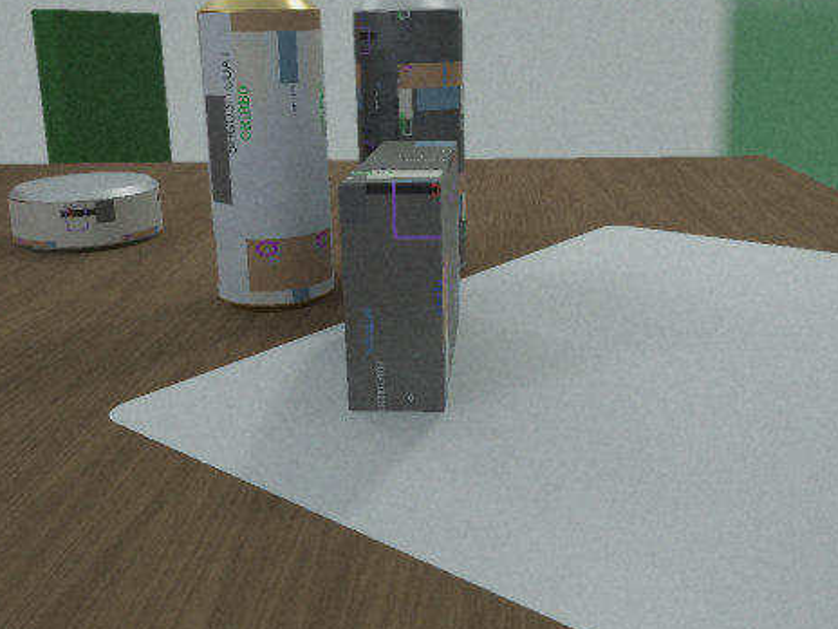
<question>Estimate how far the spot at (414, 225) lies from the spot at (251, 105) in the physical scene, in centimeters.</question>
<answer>13.1 centimetres.</answer>
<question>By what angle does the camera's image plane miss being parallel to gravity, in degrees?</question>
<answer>18°.</answer>
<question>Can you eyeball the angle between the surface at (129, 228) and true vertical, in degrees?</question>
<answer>0°.</answer>
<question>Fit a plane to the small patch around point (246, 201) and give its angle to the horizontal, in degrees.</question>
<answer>90°.</answer>
